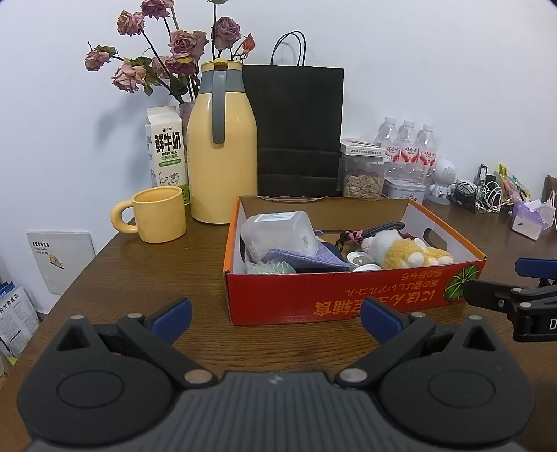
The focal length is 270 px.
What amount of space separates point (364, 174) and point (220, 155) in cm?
34.3

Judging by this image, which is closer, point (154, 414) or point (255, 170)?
point (154, 414)

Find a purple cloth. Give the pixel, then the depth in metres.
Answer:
(303, 258), 0.280 metres

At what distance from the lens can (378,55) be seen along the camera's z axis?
1.921ft

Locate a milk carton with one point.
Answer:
[166,150]

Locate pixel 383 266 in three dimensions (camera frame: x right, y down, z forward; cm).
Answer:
(13.2, 5.1, 31.2)

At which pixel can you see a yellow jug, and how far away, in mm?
(221, 150), 442 mm

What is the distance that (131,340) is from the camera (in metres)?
0.072

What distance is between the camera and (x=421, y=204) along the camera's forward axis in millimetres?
682

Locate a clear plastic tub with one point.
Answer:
[278,233]

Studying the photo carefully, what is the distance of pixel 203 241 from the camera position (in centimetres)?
44.1

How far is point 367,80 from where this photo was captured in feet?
2.034

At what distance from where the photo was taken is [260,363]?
22.5 cm

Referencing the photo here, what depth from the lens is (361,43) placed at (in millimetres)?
572

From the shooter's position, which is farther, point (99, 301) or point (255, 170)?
point (255, 170)

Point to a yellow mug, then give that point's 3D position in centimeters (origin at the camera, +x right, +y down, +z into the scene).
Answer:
(157, 214), at (-20.0, -2.0, 40.7)

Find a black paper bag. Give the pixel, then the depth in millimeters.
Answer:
(299, 128), 572 millimeters

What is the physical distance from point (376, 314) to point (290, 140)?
52.5 cm

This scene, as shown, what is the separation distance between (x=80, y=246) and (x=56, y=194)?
0.221 metres

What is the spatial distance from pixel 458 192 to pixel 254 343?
0.773 meters

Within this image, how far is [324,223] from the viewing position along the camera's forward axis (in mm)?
472

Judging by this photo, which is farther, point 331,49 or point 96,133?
point 96,133

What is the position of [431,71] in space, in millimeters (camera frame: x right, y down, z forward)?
(456, -467, 594)
